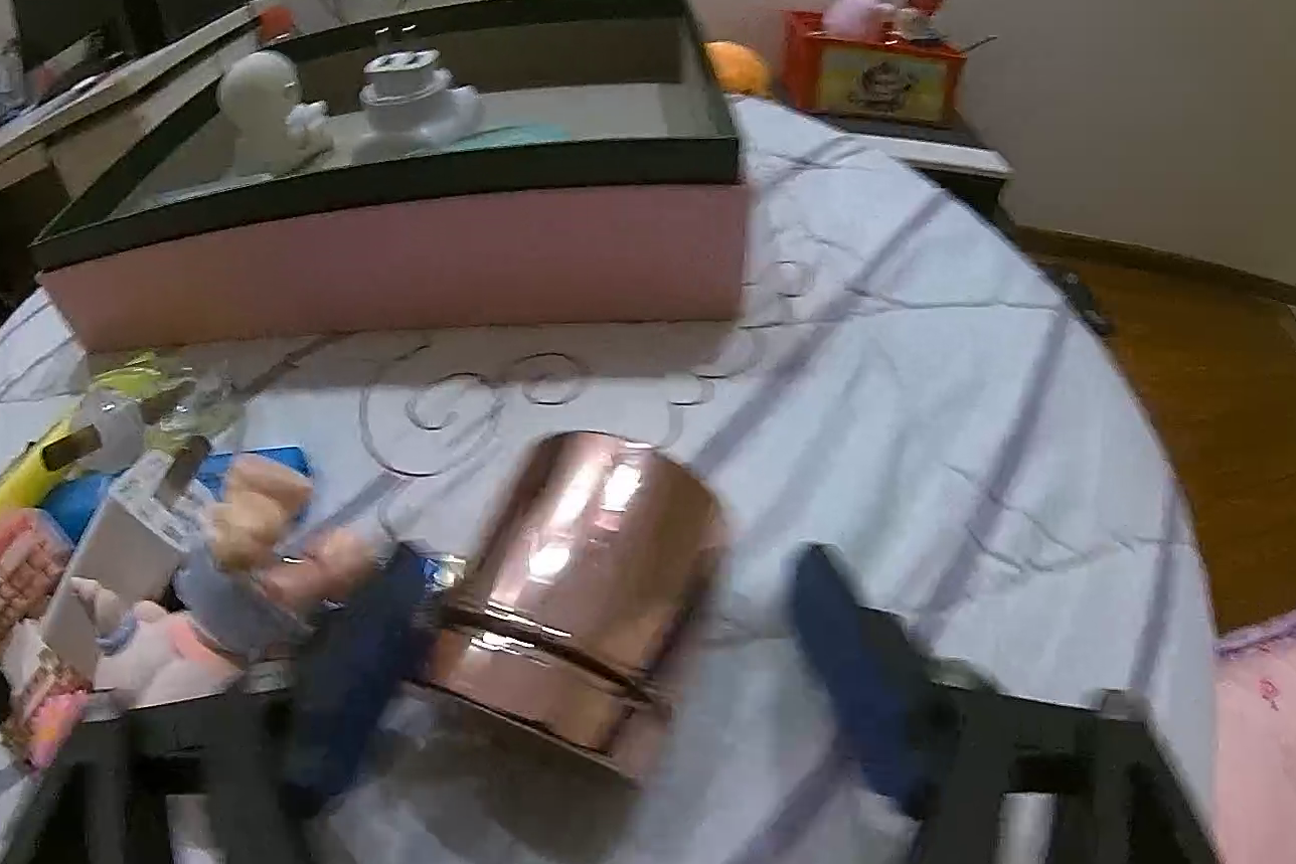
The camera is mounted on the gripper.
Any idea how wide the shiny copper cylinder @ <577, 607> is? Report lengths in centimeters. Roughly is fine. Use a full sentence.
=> A gripper closing on the shiny copper cylinder @ <577, 607> needs an opening of about 4cm.
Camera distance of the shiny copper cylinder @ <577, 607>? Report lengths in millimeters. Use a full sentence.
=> The camera sees the shiny copper cylinder @ <577, 607> at a depth of 91mm.
